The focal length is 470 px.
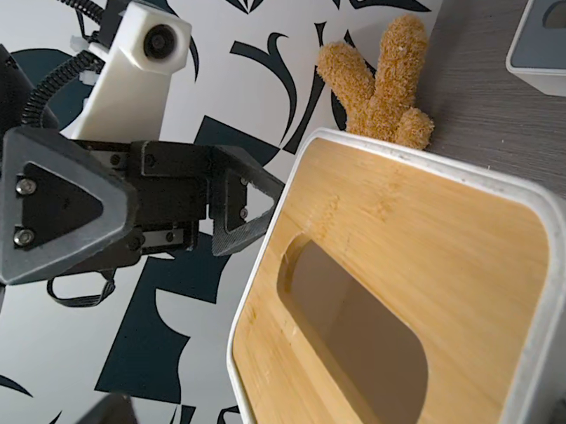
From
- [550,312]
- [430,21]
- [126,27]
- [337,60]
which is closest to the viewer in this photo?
[550,312]

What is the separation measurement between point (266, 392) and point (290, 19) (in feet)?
2.127

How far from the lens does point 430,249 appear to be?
0.137 metres

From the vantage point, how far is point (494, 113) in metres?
0.561

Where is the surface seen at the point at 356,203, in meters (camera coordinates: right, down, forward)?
(0.030, -0.004, 0.187)

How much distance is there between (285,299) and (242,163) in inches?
4.26

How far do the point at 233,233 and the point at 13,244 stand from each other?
0.396 ft

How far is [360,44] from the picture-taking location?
0.789 metres

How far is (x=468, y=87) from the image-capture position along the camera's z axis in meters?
0.622

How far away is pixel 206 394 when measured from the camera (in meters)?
0.843

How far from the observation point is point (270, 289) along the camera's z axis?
23.8 centimetres

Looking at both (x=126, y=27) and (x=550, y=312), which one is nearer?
(x=550, y=312)

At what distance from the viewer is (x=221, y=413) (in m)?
0.860

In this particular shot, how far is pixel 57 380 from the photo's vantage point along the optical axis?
76.5 centimetres

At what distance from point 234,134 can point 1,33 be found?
325mm

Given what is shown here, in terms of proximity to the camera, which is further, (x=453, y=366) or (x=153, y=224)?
(x=153, y=224)

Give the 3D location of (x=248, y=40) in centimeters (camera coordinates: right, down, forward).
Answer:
(-5.2, -25.4, 73.4)

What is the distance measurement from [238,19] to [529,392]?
71.3cm

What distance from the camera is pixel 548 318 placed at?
0.305 feet

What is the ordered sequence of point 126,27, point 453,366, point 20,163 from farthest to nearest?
1. point 126,27
2. point 20,163
3. point 453,366

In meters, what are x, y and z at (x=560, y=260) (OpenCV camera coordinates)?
(0.058, 0.010, 0.094)

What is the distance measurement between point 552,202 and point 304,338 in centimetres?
11.6

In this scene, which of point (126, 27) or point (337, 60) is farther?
point (337, 60)
